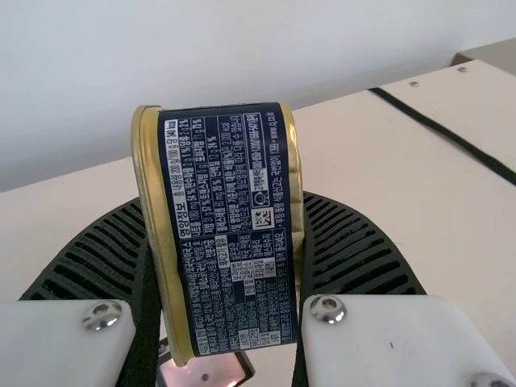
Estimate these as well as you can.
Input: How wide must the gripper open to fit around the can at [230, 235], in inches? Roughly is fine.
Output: Approximately 2 in.
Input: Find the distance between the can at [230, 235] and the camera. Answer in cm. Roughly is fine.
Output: Approximately 10 cm.
